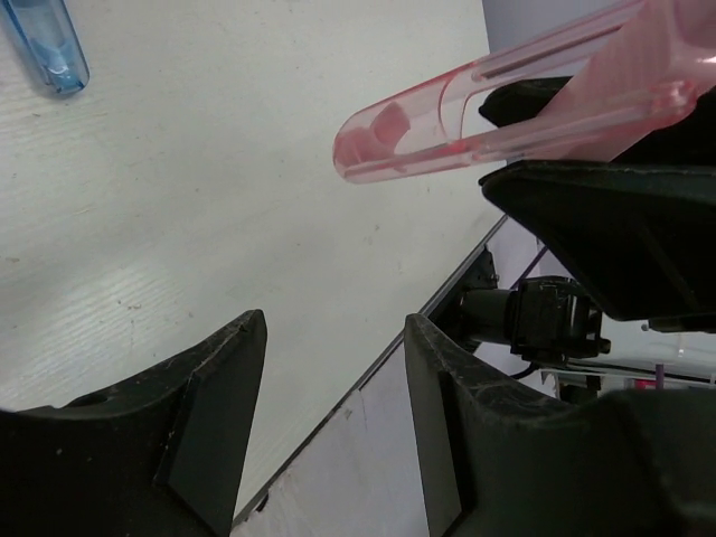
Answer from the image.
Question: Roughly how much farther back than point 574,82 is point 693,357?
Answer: 28.3 centimetres

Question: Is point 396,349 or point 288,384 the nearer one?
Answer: point 288,384

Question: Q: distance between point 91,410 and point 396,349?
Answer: 36.8 centimetres

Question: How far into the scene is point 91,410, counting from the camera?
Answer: 6.6 centimetres

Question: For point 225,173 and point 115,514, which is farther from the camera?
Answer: point 225,173

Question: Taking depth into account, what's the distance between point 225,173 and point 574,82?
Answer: 21.1 centimetres

